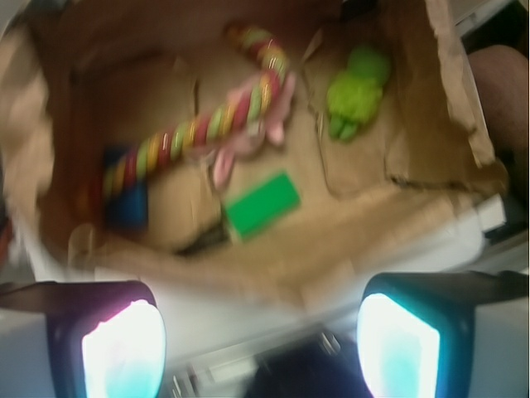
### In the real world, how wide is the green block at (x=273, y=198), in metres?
Around 0.031 m across.

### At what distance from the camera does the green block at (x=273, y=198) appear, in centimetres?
23.5 cm or so.

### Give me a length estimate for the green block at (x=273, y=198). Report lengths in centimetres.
I'd put the green block at (x=273, y=198) at 6.2 cm.

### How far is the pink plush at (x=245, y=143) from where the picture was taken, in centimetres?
About 21.8 cm.

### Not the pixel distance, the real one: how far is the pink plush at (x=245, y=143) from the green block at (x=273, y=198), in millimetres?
Just about 53 mm.

